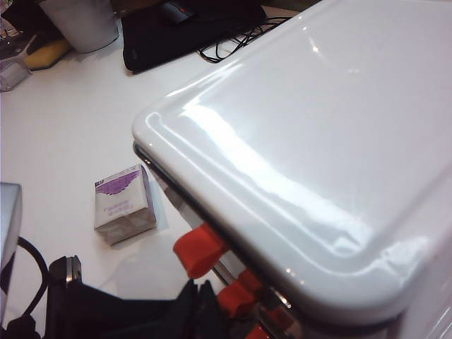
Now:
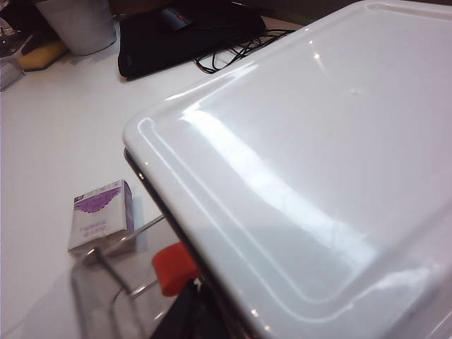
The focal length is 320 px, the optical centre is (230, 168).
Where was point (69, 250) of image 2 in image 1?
[95, 228]
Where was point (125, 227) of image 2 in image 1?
[147, 206]
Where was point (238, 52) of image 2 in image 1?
[240, 41]
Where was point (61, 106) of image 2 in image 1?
[70, 102]
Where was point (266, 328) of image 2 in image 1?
moved
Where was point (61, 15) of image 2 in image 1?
[64, 14]
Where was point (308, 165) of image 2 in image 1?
[326, 113]
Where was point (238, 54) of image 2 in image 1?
[240, 42]
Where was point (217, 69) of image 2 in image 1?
[221, 58]
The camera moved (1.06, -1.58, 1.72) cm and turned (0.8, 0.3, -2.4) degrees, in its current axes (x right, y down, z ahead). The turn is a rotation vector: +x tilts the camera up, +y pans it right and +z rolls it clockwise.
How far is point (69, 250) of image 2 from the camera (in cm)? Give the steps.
In image 1: (95, 228)
Lens distortion: small
Corrected for the turn = (95, 228) rotated by (-0.8, -0.3, 2.4) degrees = (90, 227)
Shift in y = 227 - 250 = -23 px
Pixels from centre = 227 - 168 = 59 px
Depth = (focal length · move down - pixels from centre · move ahead) / shift = (320 · (-1.58) - 59 · 1.72) / (-23) = (-505.6 - 101.48) / (-23) = -607.08 / (-23) = 26.4 cm
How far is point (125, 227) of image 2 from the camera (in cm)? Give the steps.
In image 1: (147, 206)
Lens distortion: small
Corrected for the turn = (147, 206) rotated by (-0.8, -0.3, 2.4) degrees = (143, 207)
Shift in y = 207 - 227 = -20 px
Pixels from centre = 207 - 168 = 39 px
Depth = (focal length · move down - pixels from centre · move ahead) / shift = (320 · (-1.58) - 39 · 1.72) / (-20) = (-505.6 - 67.08) / (-20) = -572.68 / (-20) = 28.6 cm
